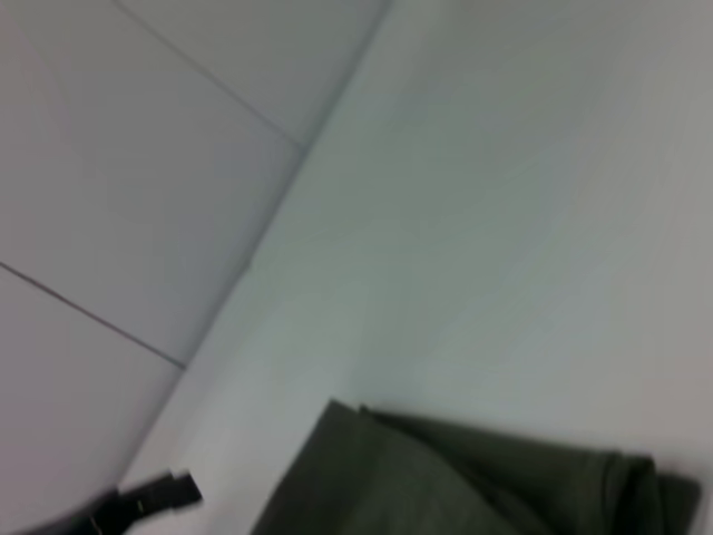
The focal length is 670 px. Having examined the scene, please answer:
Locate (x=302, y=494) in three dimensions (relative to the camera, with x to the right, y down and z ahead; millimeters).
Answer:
(-41, 152, 460)

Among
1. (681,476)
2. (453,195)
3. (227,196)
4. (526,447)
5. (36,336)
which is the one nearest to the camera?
(681,476)

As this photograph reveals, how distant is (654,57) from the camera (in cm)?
44.7

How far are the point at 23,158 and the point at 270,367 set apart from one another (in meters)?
0.454

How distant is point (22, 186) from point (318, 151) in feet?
1.344

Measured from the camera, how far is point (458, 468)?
0.356m

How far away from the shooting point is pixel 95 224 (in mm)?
899

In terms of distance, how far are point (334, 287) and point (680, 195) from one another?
1.208 ft

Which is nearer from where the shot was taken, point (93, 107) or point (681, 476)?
point (681, 476)

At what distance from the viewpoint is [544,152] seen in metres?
0.485

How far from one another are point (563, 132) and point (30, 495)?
2.381 feet

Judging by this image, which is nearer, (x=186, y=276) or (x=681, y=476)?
(x=681, y=476)

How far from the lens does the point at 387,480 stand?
0.397 meters

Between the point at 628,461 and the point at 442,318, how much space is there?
0.650 feet

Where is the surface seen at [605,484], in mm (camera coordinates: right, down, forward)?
(98, 86, 275)

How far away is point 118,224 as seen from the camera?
36.05 inches

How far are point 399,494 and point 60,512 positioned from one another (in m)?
0.606

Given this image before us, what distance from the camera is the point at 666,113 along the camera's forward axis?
39.9cm

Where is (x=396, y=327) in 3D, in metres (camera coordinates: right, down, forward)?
(0.025, 0.042, 0.503)

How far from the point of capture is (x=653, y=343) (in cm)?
30.3

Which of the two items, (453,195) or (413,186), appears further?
(413,186)

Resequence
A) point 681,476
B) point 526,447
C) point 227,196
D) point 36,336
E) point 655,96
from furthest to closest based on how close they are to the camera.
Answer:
point 227,196
point 36,336
point 655,96
point 526,447
point 681,476

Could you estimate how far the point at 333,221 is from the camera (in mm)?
784
